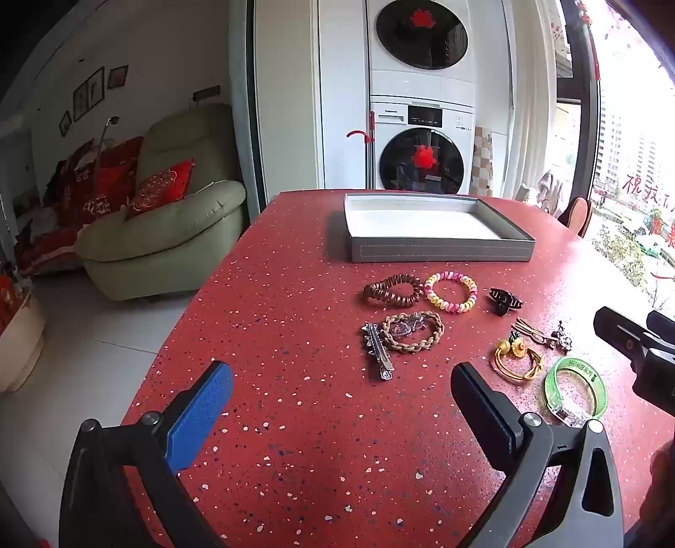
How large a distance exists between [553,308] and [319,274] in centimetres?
30.3

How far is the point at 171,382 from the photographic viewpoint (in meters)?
0.189

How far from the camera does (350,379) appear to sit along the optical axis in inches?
7.67

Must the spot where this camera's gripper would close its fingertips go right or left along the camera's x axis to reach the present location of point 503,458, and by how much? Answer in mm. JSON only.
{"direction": "right", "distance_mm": 51}

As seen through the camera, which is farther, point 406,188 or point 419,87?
point 406,188

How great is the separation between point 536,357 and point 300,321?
0.236 m

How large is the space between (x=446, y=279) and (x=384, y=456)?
0.223 m

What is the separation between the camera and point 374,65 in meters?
0.977

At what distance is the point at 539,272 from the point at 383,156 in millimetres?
1191

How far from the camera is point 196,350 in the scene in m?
0.222

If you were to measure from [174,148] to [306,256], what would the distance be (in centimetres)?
158.1

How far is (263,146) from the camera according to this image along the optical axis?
1027 mm

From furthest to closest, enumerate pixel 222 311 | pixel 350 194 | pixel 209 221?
pixel 209 221, pixel 350 194, pixel 222 311

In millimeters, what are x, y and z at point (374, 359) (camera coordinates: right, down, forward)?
(29, 59, 210)

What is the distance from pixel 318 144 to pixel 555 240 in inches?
40.03

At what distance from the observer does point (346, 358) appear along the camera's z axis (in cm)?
21.2

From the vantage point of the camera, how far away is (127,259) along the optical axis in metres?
0.916

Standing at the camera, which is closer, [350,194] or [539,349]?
[539,349]

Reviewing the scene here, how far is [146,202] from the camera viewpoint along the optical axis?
1027 millimetres

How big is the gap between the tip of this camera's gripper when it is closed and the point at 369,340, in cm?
9.6

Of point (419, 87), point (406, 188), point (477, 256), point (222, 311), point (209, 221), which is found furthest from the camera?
point (406, 188)

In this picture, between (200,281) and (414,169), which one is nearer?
(200,281)

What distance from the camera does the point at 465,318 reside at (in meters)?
0.243

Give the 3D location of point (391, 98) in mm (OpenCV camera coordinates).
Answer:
(270, -996, 1084)

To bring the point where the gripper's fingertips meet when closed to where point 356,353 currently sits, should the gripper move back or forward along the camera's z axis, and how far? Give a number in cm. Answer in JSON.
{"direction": "forward", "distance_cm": 8.7}

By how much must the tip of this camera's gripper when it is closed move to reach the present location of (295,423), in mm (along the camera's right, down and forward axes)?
(-31, 61, 35)

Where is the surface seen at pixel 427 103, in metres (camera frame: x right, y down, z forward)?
(0.463, -0.984, 1.077)
